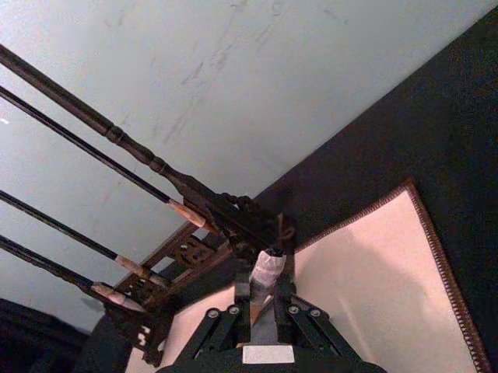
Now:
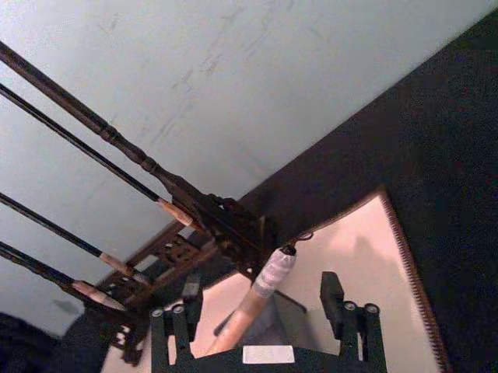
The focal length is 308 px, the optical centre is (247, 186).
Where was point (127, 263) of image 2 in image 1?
[143, 265]
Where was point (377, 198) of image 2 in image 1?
[405, 194]
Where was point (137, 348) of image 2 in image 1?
[158, 349]
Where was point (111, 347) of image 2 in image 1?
[133, 348]
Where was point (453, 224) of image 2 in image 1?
[496, 222]
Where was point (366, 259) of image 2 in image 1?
[393, 262]
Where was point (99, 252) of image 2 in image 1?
[115, 255]
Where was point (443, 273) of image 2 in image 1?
[486, 280]
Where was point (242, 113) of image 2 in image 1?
[256, 106]
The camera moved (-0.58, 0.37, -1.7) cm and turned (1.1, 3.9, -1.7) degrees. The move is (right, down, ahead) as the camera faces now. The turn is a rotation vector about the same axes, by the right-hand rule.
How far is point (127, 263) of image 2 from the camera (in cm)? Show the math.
Match in image 1: (143, 265)
Lens distortion: small
Without the rotation = (143, 265) rotated by (-1.1, -3.9, 1.7) degrees = (116, 270)
Disparity in x = 116 - 127 = -11 px
Pixels from centre = 116 - 247 = -131 px
Depth = (focal length · move right - pixels from centre · move ahead) / disparity = (308 · (-0.58) - (-131) · (-1.7)) / (-11) = (-178.64 - 222.7) / (-11) = -401.34 / (-11) = 36.5 cm
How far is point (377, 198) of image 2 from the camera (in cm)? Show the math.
Match in image 1: (405, 194)
Lens distortion: small
Without the rotation = (405, 194) rotated by (-1.1, -3.9, 1.7) degrees = (379, 204)
Disparity in y = 204 - 198 = 6 px, too small to triangulate
Depth by eye ≈ 26.3 cm
